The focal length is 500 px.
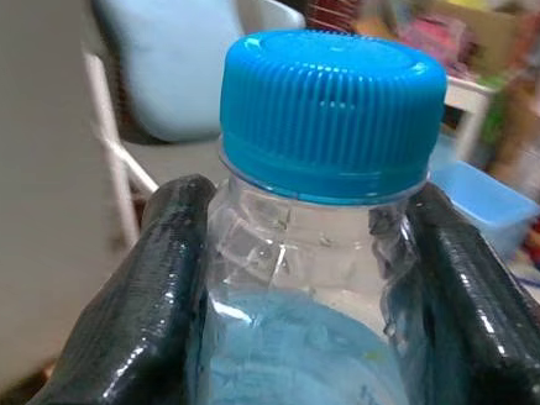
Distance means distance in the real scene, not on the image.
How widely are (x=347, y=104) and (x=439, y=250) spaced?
0.093 feet

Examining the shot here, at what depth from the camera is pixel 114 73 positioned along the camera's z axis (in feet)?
3.151

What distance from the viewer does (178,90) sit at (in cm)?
94.9

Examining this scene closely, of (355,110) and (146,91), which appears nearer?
(355,110)

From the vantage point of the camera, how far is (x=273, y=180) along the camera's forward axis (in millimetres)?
69

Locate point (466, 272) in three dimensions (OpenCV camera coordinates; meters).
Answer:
(0.027, 0.010, 0.070)

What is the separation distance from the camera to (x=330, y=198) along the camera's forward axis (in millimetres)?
68

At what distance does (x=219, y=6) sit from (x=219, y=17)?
2.2 cm

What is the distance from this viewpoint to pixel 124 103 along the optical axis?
970 mm

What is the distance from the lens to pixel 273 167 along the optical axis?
0.224 ft

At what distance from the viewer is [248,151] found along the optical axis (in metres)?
0.070

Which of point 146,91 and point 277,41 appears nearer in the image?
point 277,41

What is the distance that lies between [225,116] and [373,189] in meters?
0.025

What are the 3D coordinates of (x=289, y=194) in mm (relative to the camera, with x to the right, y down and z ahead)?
(3, -1, 69)

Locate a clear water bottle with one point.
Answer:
(325, 292)

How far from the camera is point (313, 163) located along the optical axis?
0.065 meters

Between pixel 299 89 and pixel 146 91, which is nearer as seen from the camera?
pixel 299 89
